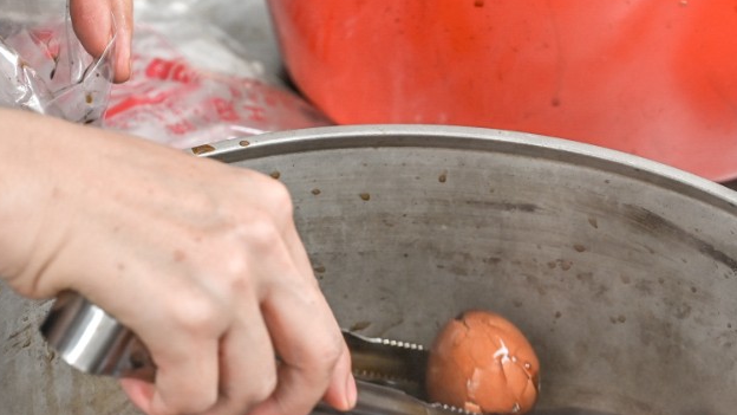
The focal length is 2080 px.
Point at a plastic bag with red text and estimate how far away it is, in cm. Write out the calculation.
Location: (201, 90)
Edge pixels: (115, 86), (328, 122)
Apparent size = √((328 - 115)² + (122 - 86)²) = 216 px
True size ≈ 11.4 cm
Depth = focal length · true size / apparent size = 2080 · 11.4 / 216 = 109.8 cm
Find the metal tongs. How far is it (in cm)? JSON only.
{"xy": [370, 368], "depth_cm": 90.9}
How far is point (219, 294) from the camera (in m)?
0.662
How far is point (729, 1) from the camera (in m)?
0.931
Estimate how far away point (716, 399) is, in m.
0.894
